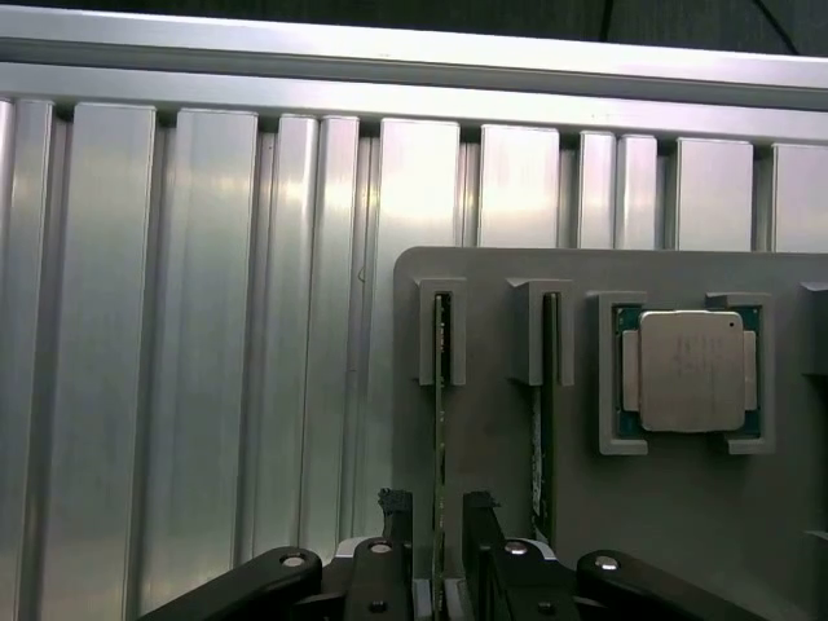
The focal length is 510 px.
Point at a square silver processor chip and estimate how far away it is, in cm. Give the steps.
Location: (691, 352)
Opposite edges: (692, 311), (692, 431)
Span in pixels = 431 - 311 = 120 px
Physical span ≈ 4.3 cm
Distance = focal length × physical span / span in pixels = 510 × 4.3 / 120 = 18.3 cm
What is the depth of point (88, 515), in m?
0.190
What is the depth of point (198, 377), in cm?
19.3
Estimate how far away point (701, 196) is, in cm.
20.2
